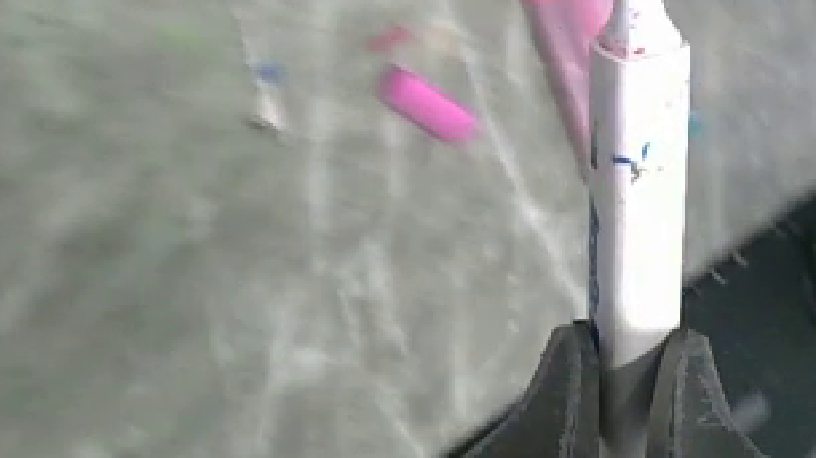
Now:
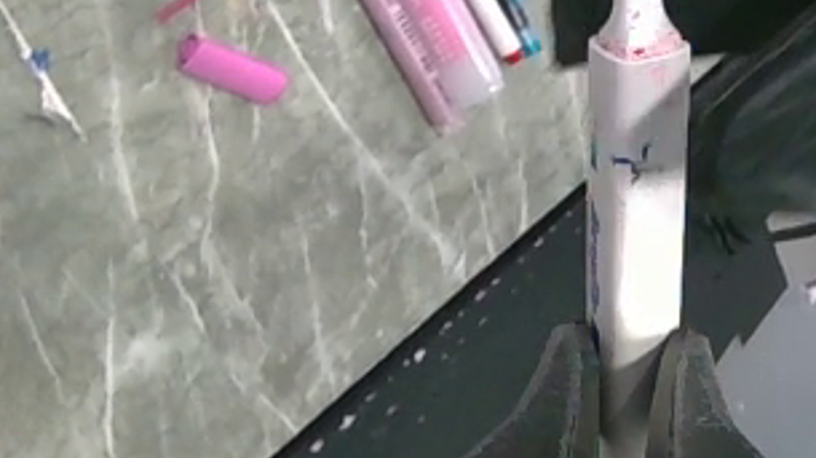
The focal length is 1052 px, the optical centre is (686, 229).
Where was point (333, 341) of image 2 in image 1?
[470, 379]
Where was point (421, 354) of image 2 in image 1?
hidden
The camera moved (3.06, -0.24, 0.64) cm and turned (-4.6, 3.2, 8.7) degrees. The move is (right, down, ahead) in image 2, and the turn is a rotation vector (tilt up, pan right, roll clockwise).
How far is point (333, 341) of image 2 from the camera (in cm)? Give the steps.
Match in image 1: (470, 379)
Lens distortion: small
Corrected for the turn = (470, 379) rotated by (4.6, -3.2, -8.7) degrees = (430, 331)
Disparity in x = 430 - 333 = 97 px
Pixels from centre = 430 - 686 = -256 px
Depth = (focal length * move right - pixels from centre * move ahead) / disparity = (1052 * 3.06 - (-256) * 0.64) / 97 = (3219.12 - (-163.84)) / 97 = 3382.96 / 97 = 34.9 cm
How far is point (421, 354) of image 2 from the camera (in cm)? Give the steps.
Match in image 1: hidden, so can't triangulate
Depth by eye ≈ 37.0 cm
